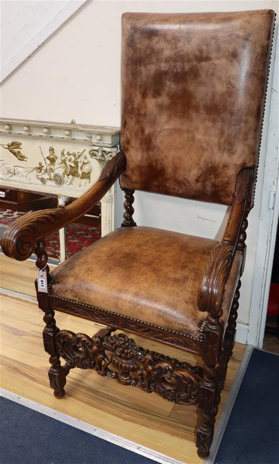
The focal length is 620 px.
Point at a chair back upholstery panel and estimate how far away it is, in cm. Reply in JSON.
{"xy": [193, 101], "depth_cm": 208.5}
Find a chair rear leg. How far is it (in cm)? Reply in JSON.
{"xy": [228, 340], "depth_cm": 226.5}
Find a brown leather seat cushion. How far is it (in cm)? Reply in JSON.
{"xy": [143, 277], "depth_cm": 192.1}
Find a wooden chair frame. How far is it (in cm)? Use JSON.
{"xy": [124, 346], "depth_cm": 198.4}
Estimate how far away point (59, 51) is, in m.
2.511
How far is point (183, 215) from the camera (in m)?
2.474
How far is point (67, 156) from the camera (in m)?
2.562
